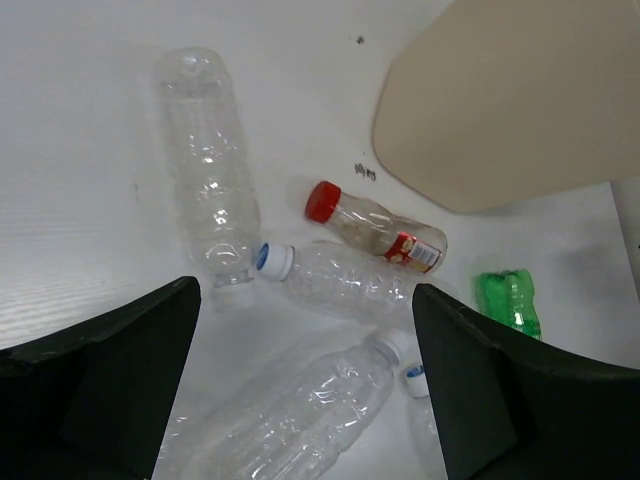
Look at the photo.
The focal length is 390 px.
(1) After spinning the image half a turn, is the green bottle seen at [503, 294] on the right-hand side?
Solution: no
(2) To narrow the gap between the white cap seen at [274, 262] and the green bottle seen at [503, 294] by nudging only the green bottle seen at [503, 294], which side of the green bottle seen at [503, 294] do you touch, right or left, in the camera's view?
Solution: right
